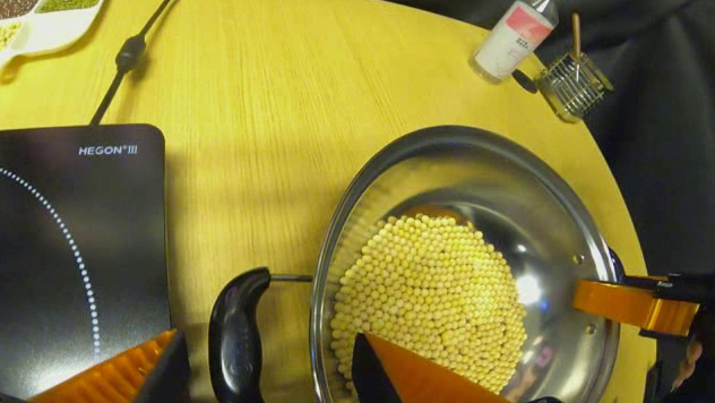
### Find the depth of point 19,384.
8.8 cm.

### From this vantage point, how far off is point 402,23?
44.3 cm.

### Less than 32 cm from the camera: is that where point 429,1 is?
No.

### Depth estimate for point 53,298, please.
11.6 cm.

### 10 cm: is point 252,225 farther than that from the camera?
Yes.

